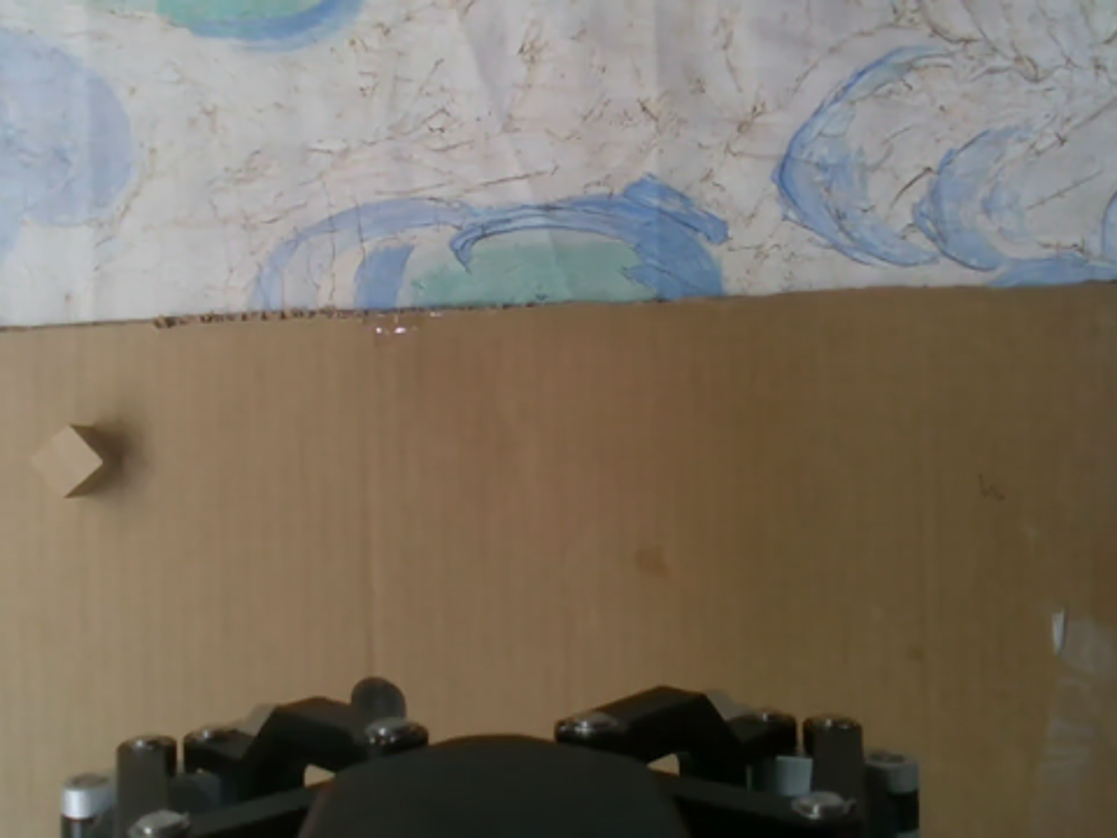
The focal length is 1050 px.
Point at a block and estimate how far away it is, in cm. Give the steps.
Pixel: (70, 457)
Opposite edges: (51, 437), (97, 483)
Size in pixels = sqrt((97 - 51)^2 + (483 - 437)^2) = 65 px
Actual size: about 2.4 cm
Depth = focal length * actual size / size in pixels = 1050 * 2.4 / 65 = 38.8 cm
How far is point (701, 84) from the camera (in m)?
0.425
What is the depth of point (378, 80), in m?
0.424
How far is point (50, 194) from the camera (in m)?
0.421
